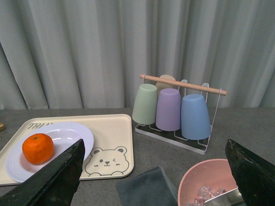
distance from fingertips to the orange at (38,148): 17 inches
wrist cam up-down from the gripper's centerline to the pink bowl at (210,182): 10 inches down
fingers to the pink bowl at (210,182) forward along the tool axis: 6 inches
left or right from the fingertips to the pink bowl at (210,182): right
